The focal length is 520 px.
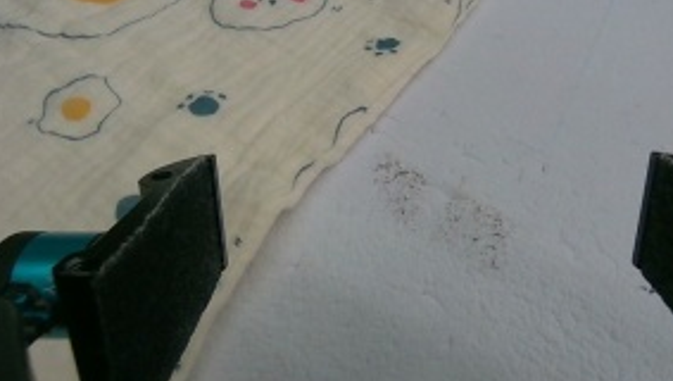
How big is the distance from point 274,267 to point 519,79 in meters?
0.124

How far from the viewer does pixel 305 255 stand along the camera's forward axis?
0.156m

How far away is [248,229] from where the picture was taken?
162 millimetres

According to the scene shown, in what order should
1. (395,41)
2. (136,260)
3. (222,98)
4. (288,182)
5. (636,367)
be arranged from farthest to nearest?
1. (395,41)
2. (222,98)
3. (288,182)
4. (636,367)
5. (136,260)

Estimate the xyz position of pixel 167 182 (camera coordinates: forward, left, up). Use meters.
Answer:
(0.090, 0.028, 0.002)

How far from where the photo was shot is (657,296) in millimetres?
146

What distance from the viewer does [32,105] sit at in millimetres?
194

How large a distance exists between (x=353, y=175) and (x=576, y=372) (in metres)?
0.088

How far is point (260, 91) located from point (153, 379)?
138mm

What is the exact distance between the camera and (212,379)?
5.33 inches

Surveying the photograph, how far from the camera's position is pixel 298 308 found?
0.146 m

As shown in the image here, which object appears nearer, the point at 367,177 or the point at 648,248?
the point at 648,248

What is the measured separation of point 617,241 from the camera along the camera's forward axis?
0.157 meters

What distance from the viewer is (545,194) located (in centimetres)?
16.8

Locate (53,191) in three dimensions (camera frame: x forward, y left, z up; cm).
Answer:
(17.1, 9.0, 0.0)

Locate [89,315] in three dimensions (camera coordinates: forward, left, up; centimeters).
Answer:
(6.6, 3.0, -1.5)

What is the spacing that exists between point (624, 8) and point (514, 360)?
0.187 metres

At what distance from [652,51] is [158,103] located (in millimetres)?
208

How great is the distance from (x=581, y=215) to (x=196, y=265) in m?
0.126

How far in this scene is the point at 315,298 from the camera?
14.8 centimetres

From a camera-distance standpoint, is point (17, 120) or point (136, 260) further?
point (17, 120)

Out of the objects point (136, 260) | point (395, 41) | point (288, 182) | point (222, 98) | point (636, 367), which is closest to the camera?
point (136, 260)
